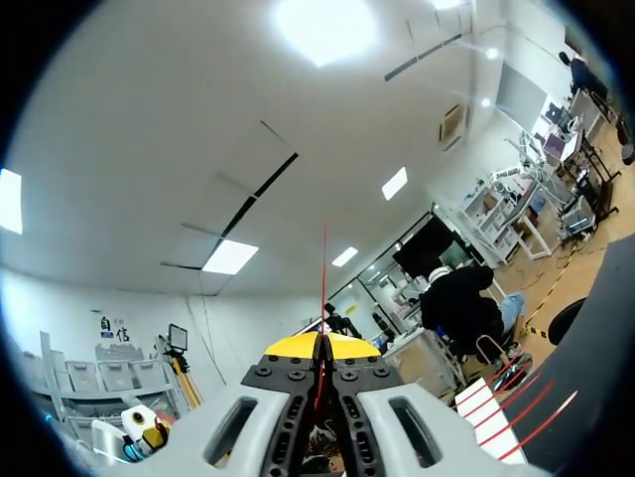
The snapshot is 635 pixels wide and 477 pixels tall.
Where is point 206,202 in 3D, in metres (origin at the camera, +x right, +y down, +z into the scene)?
(-1.061, -0.374, 1.674)

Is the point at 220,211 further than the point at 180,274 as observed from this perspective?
No

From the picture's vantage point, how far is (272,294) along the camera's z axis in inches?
168.42

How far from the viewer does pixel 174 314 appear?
2044 mm

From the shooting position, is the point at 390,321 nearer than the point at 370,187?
No

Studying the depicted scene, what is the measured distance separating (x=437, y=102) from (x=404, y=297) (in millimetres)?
3090

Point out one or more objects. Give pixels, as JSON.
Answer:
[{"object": "thin red tape", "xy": [323, 273]}]

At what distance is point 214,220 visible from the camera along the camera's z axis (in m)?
1.90

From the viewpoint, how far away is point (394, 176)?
3.28 m

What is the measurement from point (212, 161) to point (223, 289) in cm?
219.6

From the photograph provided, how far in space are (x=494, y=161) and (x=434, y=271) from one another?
4.29m

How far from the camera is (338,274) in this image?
18.480 feet

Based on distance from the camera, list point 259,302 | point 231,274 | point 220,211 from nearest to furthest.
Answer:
point 220,211 → point 231,274 → point 259,302

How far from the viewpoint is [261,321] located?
11.084 ft

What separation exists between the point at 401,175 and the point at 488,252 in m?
2.60

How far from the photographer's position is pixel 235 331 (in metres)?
2.75

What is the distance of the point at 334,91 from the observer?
150.7 centimetres

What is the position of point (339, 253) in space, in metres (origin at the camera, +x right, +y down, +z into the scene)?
(0.361, 0.229, 4.535)
